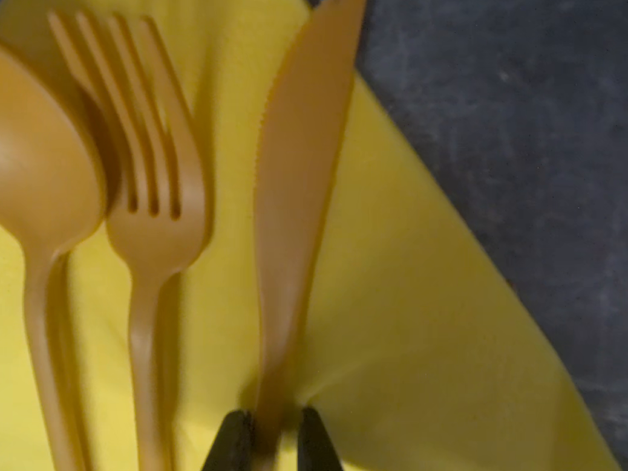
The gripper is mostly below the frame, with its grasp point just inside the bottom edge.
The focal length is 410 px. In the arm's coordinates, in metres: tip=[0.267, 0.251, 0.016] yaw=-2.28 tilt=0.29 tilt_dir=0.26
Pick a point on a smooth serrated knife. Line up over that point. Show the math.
Smooth serrated knife: at (300, 188)
Going straight down, the gripper lands at: (269, 440)
Gap right in the image ≈ 0.006 m
Gap up in the image ≈ 0.057 m
Image right, in the arm's axes = (cos(yaw), sin(yaw)) = (cos(-2.28), sin(-2.28)) = (-0.651, -0.759)
Image up, in the arm's axes = (-sin(yaw), cos(yaw)) = (0.759, -0.651)
Move = gap right · image right + gap up · image up = 0.006 · (-0.651, -0.759) + 0.057 · (0.759, -0.651) = (0.039, -0.042) m
Goal = tip + move = (0.267, 0.251) + (0.039, -0.042) = (0.306, 0.209) m
Distance to move = √(0.039² + (-0.042)²) = 0.057 m
Lined up before the move (within 0.02 m)? 0.057 ≥ 0.02, so no
